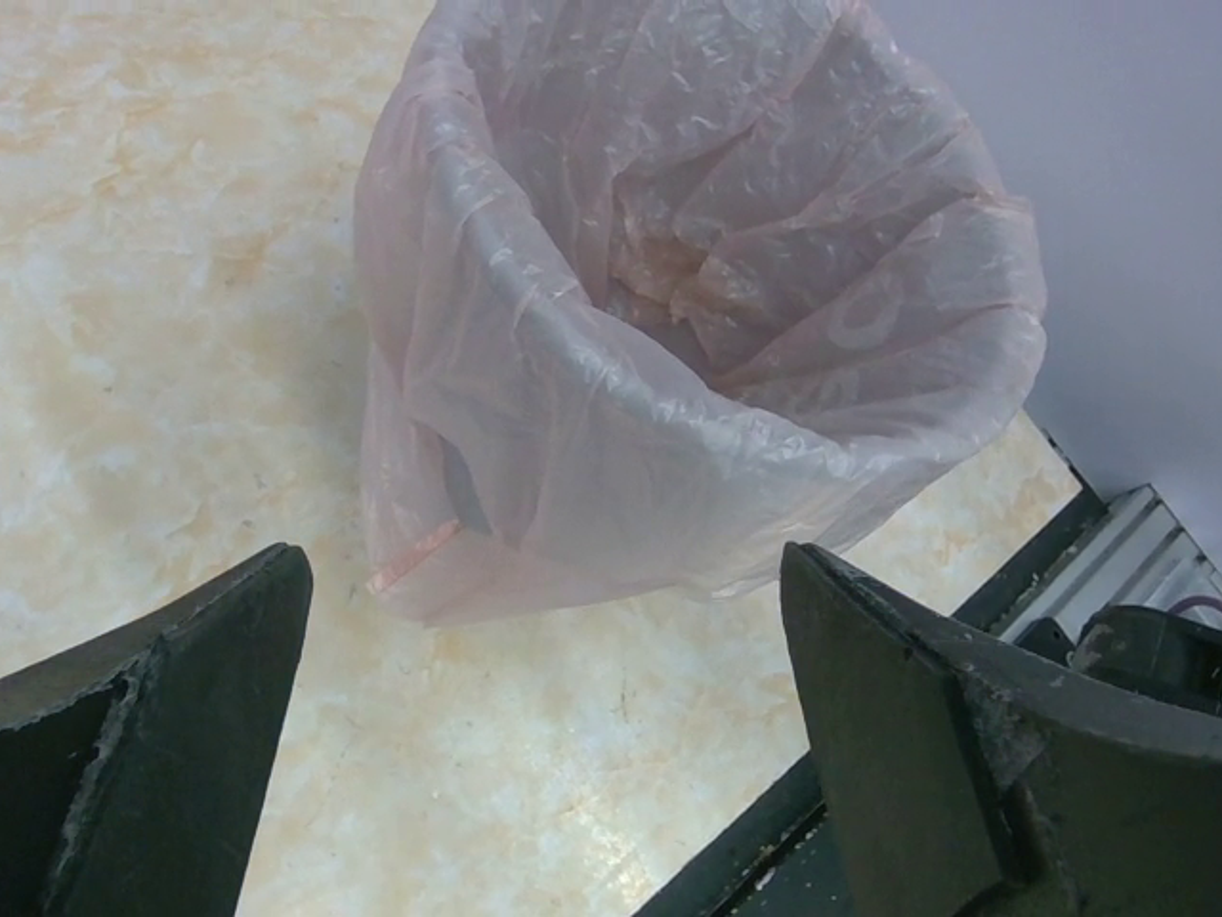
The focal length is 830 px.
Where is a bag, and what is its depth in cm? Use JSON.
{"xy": [674, 363], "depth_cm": 25.4}
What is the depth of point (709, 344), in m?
0.48
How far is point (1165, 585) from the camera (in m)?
0.69
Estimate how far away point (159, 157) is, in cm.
52.9
